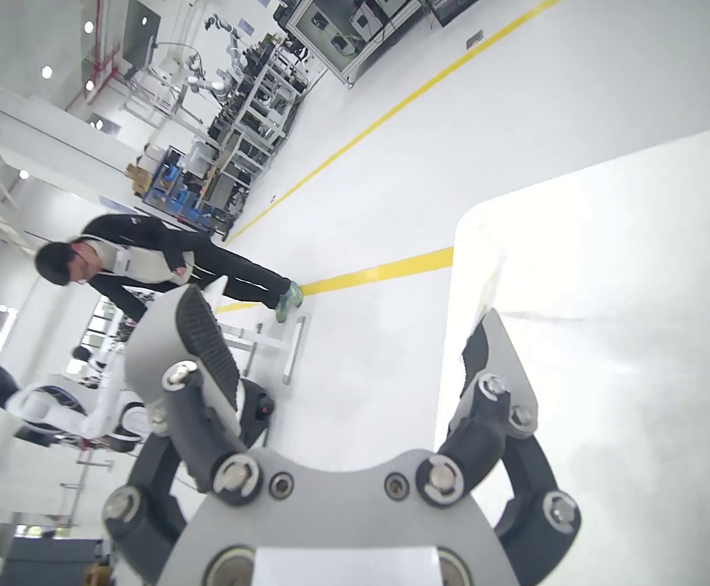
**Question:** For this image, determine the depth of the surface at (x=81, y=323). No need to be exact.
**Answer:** approx. 524 centimetres

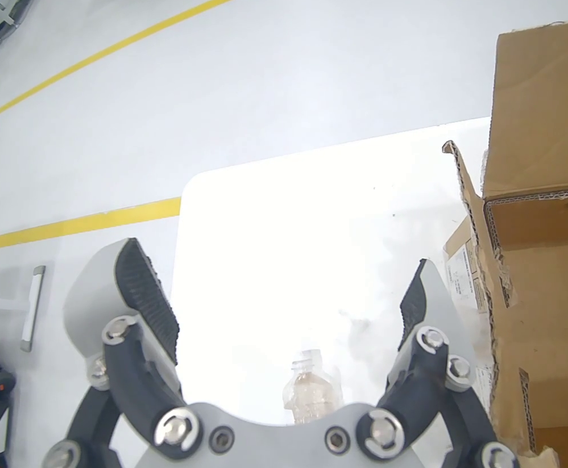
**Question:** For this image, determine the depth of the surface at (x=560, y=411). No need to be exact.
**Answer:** approx. 28 centimetres

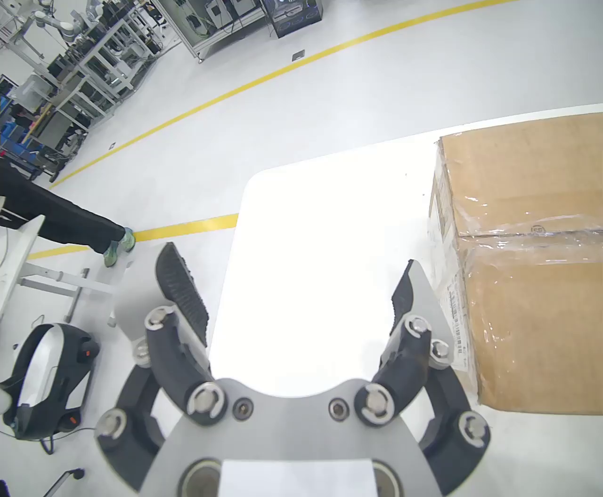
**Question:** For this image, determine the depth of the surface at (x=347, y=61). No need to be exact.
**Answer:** approx. 158 centimetres

